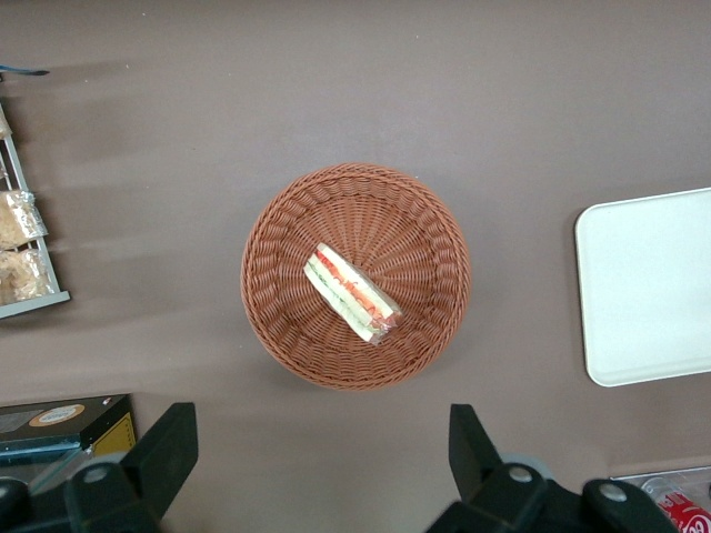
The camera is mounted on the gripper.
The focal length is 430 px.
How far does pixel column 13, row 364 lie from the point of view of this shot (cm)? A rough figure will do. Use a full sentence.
Looking through the camera, pixel column 13, row 364 is about 61 centimeters away.

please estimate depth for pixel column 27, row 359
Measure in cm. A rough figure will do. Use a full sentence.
The depth of pixel column 27, row 359 is 61 centimeters.

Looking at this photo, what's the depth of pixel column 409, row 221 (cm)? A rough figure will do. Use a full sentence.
Seen from the camera, pixel column 409, row 221 lies at a depth of 58 centimeters.

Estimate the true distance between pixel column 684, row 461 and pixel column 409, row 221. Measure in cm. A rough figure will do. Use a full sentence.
The segment joining pixel column 684, row 461 and pixel column 409, row 221 has a length of 55 centimeters.

